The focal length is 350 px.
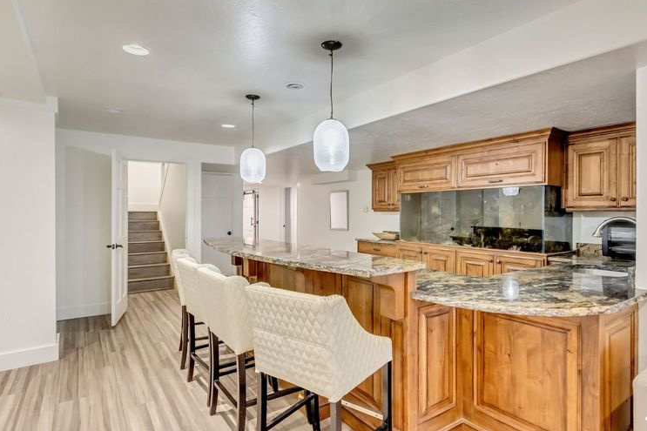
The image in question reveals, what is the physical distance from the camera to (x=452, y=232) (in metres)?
4.32

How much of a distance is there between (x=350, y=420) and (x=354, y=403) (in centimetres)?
13

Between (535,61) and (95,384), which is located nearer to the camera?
(535,61)

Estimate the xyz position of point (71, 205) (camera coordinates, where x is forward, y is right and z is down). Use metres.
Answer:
(4.66, -3.30, -0.14)

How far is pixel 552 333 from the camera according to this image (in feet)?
5.61

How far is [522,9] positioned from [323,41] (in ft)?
3.67

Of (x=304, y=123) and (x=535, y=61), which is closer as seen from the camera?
(x=535, y=61)

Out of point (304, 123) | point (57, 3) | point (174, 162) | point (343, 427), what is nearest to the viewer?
point (57, 3)

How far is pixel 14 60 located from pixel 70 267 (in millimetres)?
3202

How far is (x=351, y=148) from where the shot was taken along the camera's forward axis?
422 centimetres

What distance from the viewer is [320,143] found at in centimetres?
238

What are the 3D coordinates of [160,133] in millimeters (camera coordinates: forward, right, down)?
(4789, -2214, -1117)

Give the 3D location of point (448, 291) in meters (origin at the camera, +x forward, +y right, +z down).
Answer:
(1.78, 0.64, 0.39)

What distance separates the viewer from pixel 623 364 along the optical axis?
1784 mm

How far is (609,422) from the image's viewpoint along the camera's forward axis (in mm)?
1674

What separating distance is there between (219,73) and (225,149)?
10.4 ft

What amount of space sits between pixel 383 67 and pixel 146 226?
6772mm

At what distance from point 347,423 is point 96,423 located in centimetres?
164

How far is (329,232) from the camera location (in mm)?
7083

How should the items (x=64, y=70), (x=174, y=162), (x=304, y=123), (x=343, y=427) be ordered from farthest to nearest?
(x=174, y=162) > (x=304, y=123) > (x=64, y=70) > (x=343, y=427)

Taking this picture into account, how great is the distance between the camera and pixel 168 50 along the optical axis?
232 centimetres

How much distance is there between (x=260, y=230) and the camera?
10.3m
